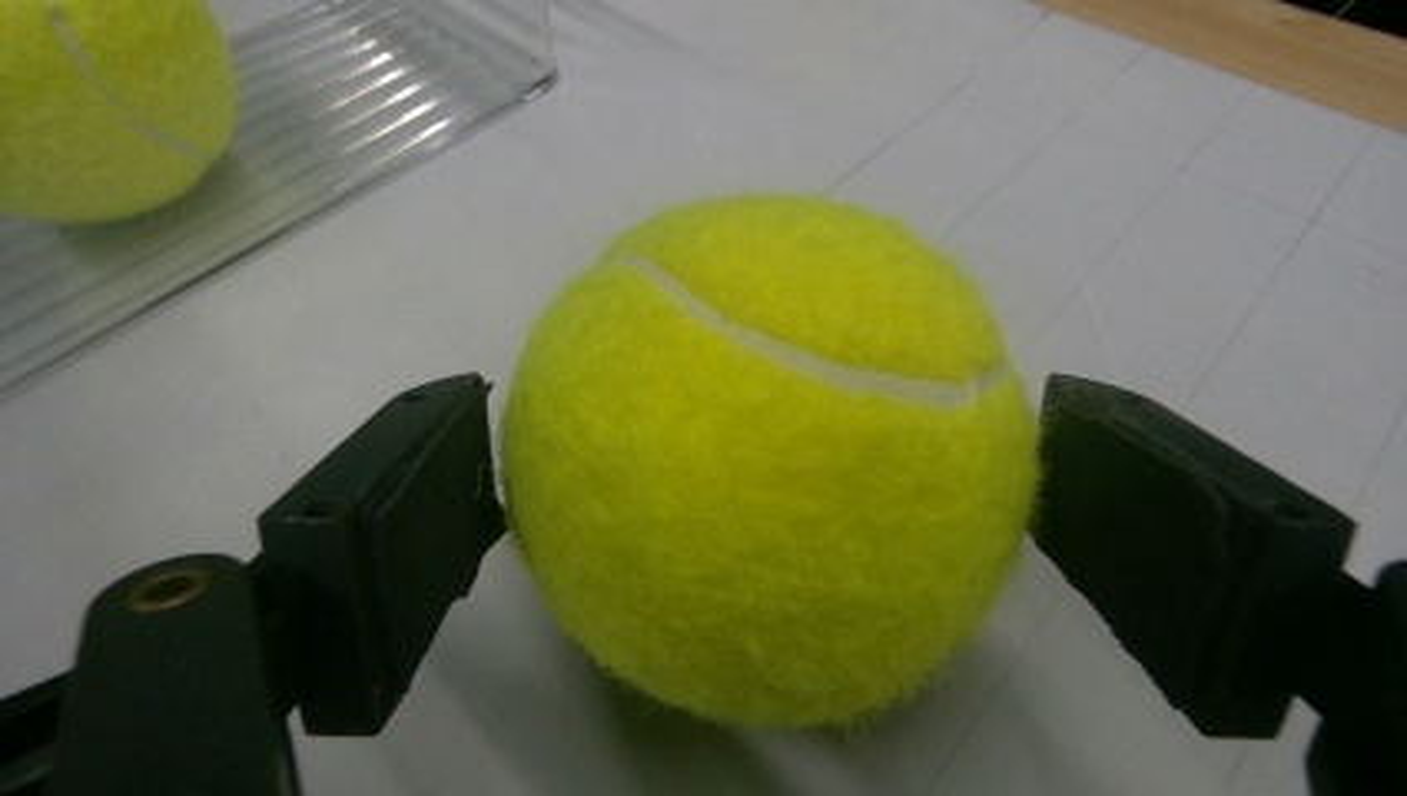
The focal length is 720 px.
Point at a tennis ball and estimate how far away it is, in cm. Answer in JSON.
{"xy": [768, 422], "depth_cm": 6.6}
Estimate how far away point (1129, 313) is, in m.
0.15
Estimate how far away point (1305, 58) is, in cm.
21.2
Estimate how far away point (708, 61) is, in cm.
20.8
